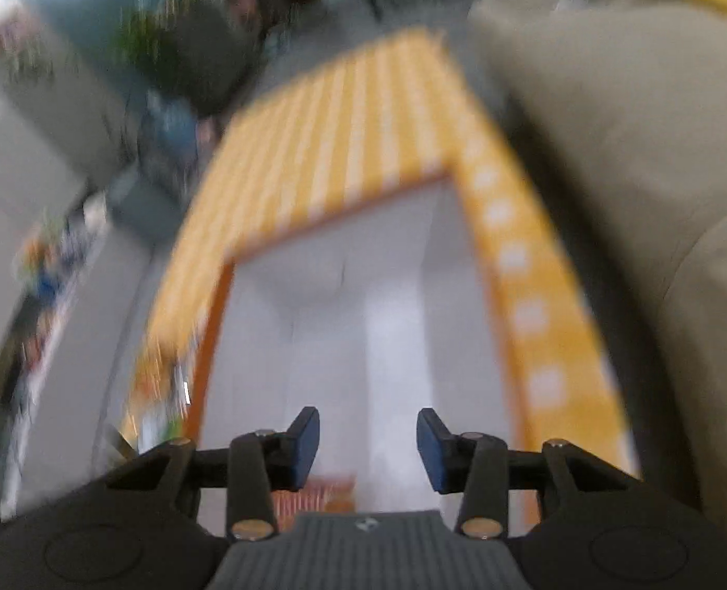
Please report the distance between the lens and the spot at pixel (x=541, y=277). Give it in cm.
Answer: I'd say 31.0 cm.
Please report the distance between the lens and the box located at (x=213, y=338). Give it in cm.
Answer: I'd say 29.7 cm.
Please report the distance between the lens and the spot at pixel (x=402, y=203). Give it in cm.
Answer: I'd say 28.6 cm.
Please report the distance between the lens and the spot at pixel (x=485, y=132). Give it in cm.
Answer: I'd say 45.8 cm.
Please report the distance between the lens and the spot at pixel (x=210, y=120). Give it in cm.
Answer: I'd say 273.6 cm.
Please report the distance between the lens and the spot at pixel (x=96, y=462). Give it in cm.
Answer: I'd say 113.9 cm.
